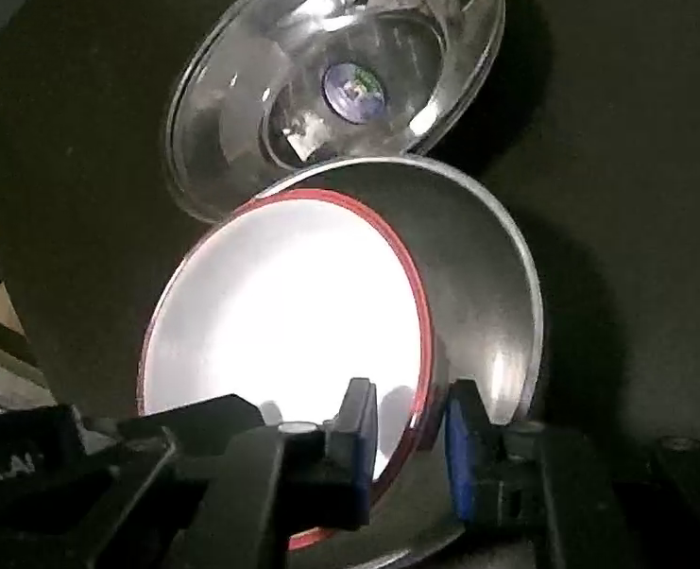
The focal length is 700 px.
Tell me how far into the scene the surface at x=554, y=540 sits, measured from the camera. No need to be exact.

That's 7 centimetres.

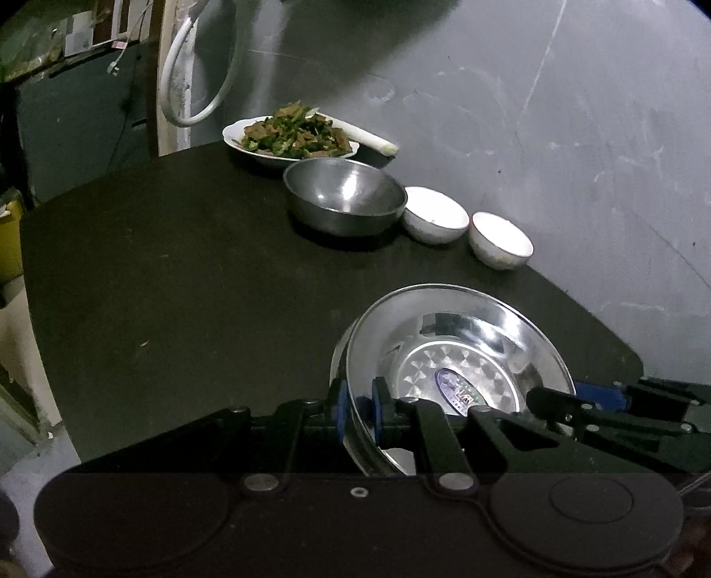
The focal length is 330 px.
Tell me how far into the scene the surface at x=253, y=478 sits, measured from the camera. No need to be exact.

That's 6 centimetres.

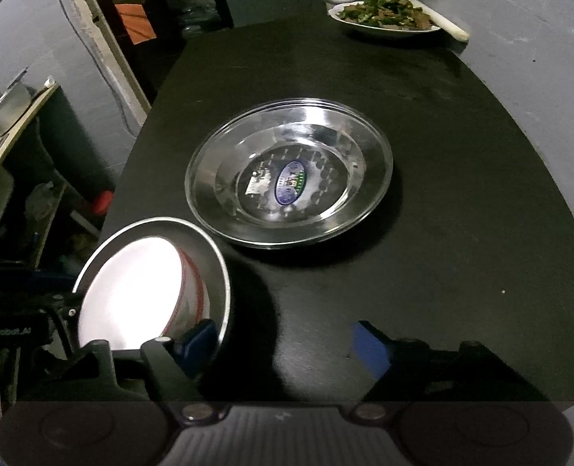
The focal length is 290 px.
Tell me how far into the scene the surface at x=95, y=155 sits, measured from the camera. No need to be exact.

That's 104 centimetres.

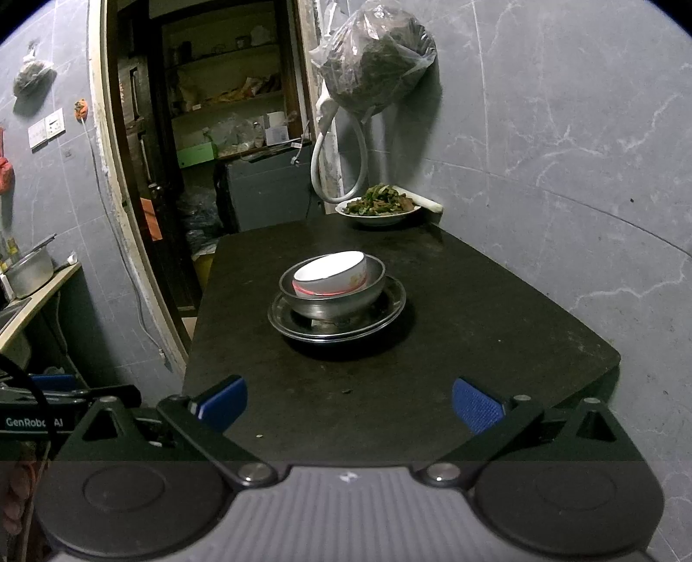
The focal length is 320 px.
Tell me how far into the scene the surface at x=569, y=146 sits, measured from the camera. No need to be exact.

That's 30 centimetres.

